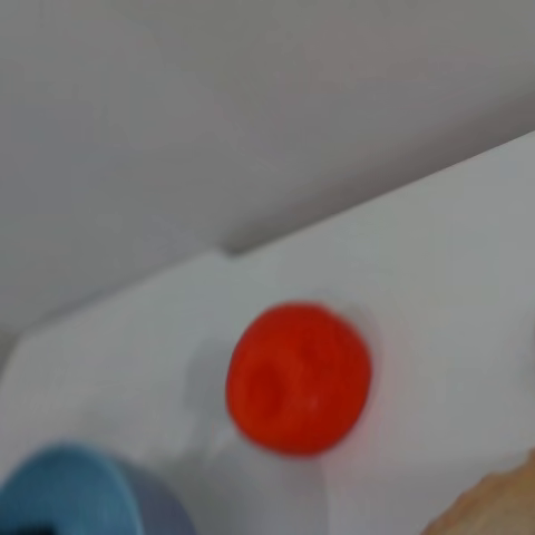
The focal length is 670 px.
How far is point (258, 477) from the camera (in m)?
0.416
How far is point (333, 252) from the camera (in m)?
0.478
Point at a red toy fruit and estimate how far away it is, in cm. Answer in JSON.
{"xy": [301, 367], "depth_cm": 36.4}
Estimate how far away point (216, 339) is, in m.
0.527
